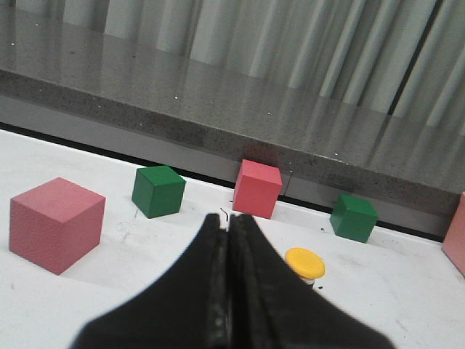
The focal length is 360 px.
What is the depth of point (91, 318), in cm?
30.3
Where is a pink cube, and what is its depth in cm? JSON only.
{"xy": [55, 225], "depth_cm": 31.7}
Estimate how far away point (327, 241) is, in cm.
52.0
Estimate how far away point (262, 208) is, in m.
0.526
